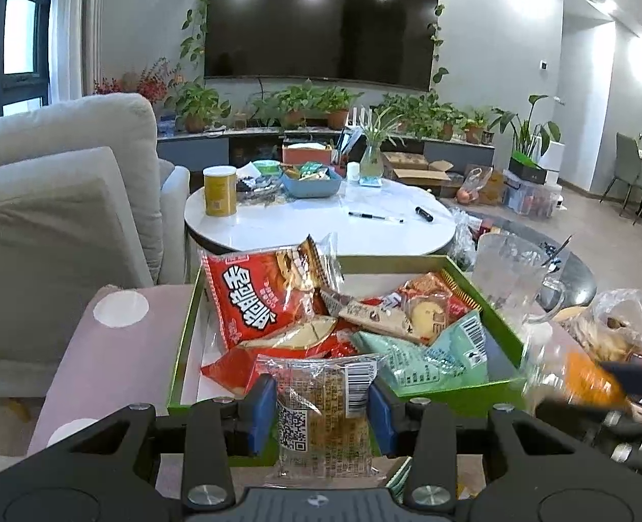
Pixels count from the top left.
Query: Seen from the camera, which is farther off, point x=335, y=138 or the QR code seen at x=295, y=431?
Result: point x=335, y=138
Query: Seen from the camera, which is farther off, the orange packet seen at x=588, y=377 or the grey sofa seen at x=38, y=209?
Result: the grey sofa
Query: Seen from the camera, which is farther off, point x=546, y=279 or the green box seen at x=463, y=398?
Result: point x=546, y=279
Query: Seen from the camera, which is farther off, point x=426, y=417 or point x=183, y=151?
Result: point x=183, y=151
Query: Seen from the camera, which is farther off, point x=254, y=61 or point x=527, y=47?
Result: point x=527, y=47
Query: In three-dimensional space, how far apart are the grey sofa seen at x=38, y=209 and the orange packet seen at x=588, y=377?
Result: 56.9cm
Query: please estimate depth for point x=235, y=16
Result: 206.2cm
